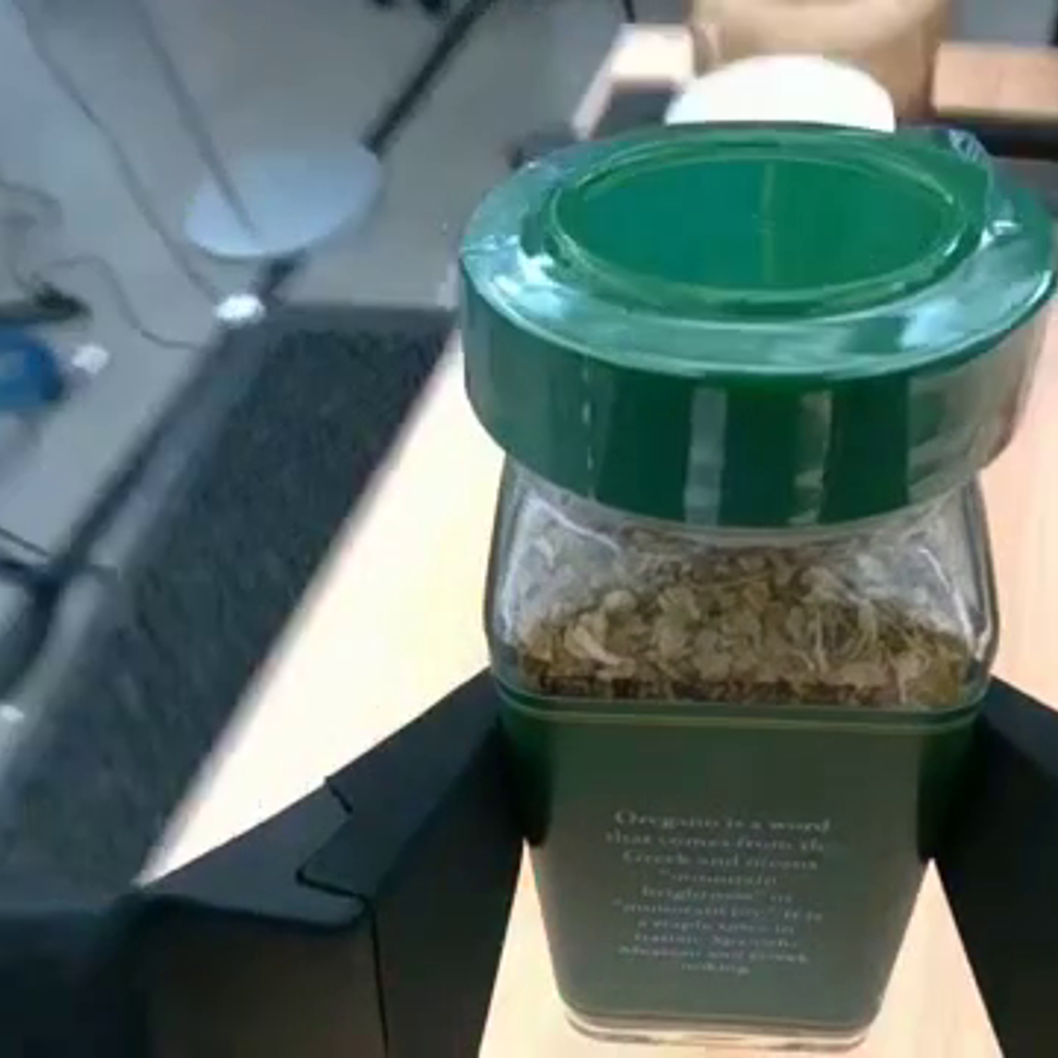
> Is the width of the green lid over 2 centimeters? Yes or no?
Yes.
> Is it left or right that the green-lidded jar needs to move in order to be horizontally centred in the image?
left
